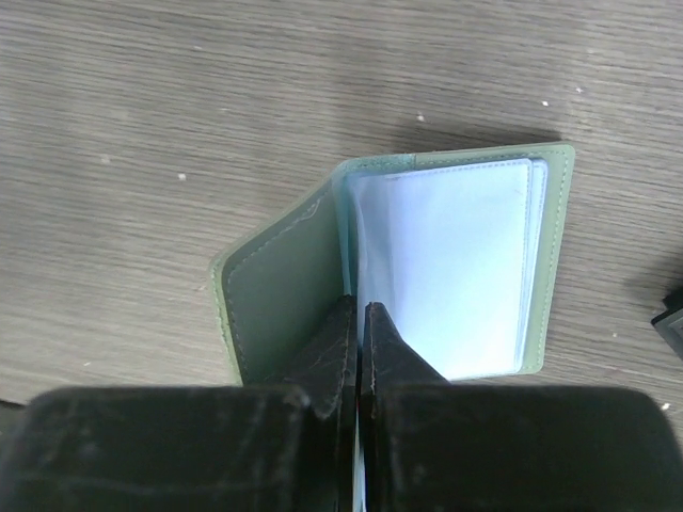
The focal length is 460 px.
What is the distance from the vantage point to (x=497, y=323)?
0.189m

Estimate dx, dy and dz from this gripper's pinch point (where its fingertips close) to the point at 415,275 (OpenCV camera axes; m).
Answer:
(0.022, -0.010, 0.026)

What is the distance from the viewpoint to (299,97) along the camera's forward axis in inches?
7.00

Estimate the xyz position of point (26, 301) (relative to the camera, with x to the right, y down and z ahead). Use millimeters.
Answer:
(-169, 24, 257)

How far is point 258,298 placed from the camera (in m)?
0.103

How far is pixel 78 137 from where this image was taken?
0.204m

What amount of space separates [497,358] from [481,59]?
4.82 inches

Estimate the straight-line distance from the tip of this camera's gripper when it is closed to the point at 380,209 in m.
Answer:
0.037

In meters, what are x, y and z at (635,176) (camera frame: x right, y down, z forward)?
(0.112, -0.030, 0.168)

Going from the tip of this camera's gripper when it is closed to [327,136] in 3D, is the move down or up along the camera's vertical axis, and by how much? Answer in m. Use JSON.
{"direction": "up", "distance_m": 0.065}

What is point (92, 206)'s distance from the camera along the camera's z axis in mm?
219

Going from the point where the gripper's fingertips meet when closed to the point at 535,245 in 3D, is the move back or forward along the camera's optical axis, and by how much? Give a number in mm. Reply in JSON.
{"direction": "forward", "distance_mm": 26}

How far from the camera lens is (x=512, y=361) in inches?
7.86

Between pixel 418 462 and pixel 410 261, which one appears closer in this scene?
pixel 418 462

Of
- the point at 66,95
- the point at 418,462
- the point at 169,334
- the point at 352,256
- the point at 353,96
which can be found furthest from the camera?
the point at 169,334

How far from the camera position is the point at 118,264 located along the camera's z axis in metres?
0.233

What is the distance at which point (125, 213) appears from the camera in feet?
0.716

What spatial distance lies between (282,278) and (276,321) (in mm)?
10

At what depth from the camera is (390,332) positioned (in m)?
0.110

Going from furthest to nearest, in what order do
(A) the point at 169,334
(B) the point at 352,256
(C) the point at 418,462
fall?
(A) the point at 169,334 → (B) the point at 352,256 → (C) the point at 418,462

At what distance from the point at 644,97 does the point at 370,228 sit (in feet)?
0.351

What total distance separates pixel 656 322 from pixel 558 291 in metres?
0.039

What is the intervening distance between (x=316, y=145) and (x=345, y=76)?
0.029 m

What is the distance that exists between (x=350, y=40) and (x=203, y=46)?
2.20 inches

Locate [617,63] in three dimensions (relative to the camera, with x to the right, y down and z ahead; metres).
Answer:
(0.095, -0.066, 0.152)

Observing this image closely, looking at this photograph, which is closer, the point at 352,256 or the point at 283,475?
the point at 283,475

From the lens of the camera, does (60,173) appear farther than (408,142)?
Yes
